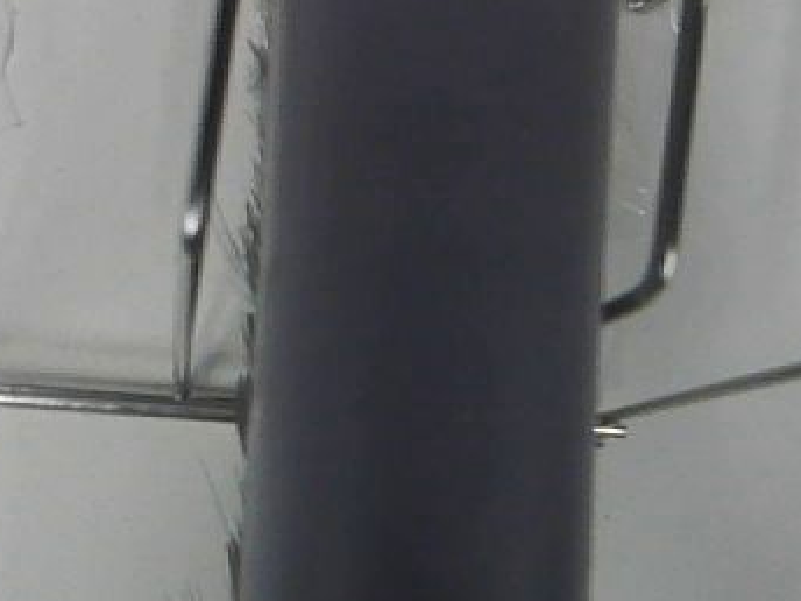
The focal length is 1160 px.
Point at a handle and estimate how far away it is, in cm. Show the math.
Pixel: (422, 455)
Edge pixels: (249, 469), (590, 484)
Size in the image = √((590 − 249)² + (484 − 469)²) = 341 px
Physical size ≈ 3.0 cm
Depth = focal length × physical size ÷ size in the image = 1160 × 3.0 ÷ 341 = 10.2 cm
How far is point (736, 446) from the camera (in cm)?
22.1
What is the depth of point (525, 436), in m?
0.099
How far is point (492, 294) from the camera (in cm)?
9.9
